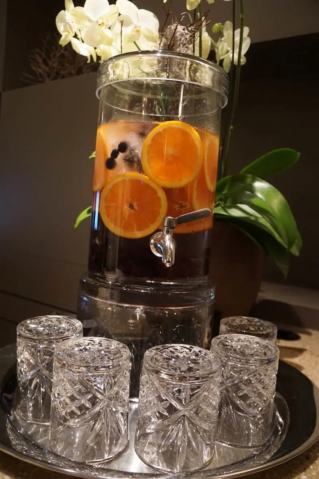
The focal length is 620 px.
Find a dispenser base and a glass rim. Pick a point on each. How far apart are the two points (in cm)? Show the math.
Dispenser base: at (146, 315), depth ≈ 76.7 cm
Glass rim: at (165, 54), depth ≈ 76.1 cm
Difference across the image ≈ 31.9 cm
Depth difference = 76.7 - 76.1 = 0.6 cm
Distance = sqrt(difference across the image^2 + depth difference^2) = sqrt(31.9^2 + 0.6^2) = 31.9 cm
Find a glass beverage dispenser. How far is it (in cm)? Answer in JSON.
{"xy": [154, 202], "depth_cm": 75.1}
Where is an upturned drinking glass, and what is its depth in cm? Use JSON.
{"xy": [178, 407], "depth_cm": 63.0}
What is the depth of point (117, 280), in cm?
78.9
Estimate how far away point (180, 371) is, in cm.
63.7
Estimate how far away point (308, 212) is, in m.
1.300
